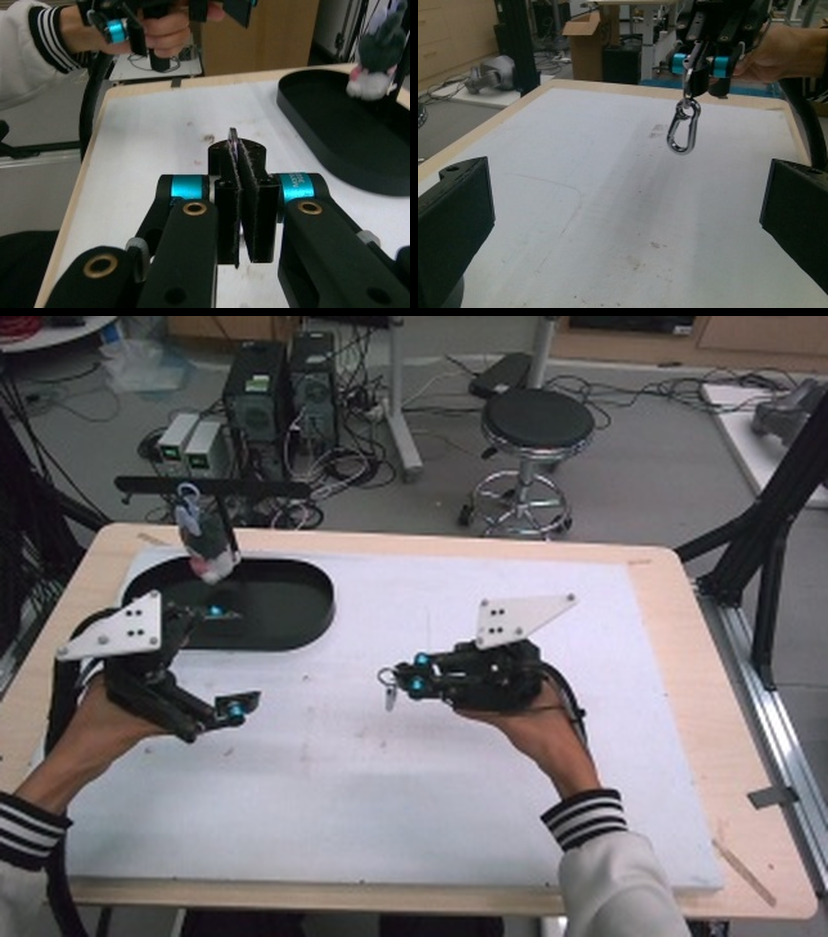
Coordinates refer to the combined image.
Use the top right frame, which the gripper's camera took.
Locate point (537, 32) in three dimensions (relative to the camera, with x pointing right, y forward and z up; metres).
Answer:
(-1.093, 3.516, 1.550)

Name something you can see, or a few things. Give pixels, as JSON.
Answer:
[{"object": "silver carabiner", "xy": [683, 129]}]

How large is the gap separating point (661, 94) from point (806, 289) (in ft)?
1.596

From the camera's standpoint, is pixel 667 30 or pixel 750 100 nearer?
pixel 750 100

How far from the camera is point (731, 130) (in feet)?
1.640

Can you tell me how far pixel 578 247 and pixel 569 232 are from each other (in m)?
0.024

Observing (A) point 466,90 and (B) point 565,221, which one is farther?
(A) point 466,90

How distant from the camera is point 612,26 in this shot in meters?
2.375

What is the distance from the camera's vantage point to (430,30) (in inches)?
93.32

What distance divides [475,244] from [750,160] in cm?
42.0

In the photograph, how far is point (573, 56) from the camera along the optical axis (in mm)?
2345

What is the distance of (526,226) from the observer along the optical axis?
317mm

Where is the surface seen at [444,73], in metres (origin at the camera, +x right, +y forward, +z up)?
(-1.744, 2.592, 0.788)

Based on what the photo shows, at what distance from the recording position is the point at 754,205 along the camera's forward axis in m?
0.350

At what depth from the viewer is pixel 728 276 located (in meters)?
0.272

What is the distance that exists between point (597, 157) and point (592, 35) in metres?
1.995

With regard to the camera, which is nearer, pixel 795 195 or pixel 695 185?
pixel 795 195

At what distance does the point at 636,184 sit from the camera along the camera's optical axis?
380mm
